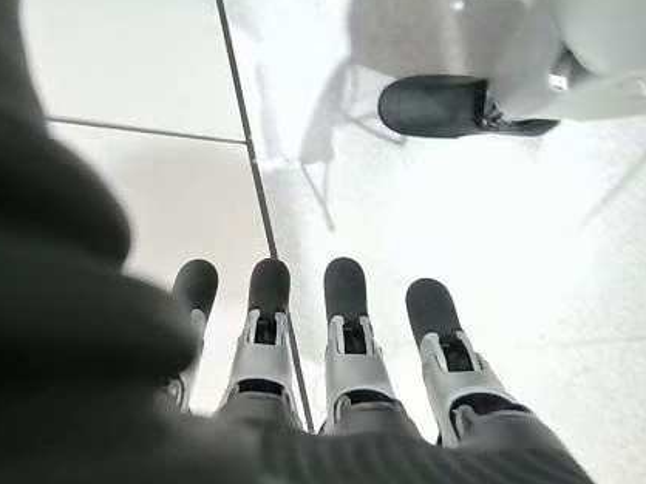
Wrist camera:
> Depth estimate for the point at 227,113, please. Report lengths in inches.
Around 18.6 inches
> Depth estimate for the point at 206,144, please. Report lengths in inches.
Around 16.2 inches
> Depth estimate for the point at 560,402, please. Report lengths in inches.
Around 22.6 inches
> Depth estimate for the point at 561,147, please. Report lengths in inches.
Around 21.7 inches
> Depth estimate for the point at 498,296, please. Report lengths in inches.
Around 22.6 inches
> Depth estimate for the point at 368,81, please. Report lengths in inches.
Around 22.4 inches
